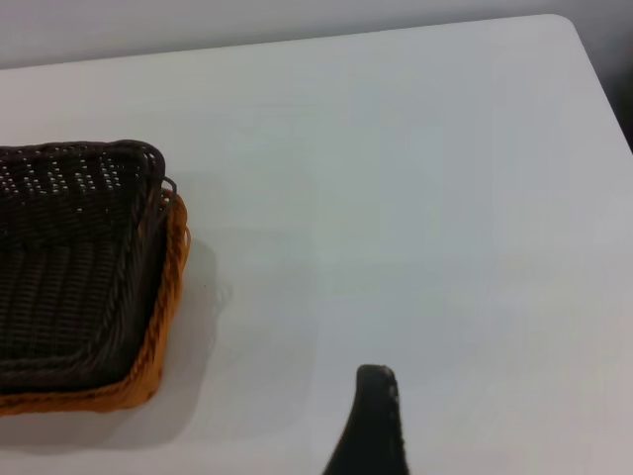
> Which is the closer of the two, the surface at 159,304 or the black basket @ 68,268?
Closer: the surface at 159,304
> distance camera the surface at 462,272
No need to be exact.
It's roughly 53 centimetres from the lens.
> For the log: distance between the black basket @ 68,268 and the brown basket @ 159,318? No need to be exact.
~17 centimetres
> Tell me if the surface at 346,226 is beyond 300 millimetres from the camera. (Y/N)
Y
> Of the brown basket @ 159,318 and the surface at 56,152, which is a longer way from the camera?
Farther: the surface at 56,152
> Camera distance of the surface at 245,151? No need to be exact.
Somewhere near 63 centimetres.
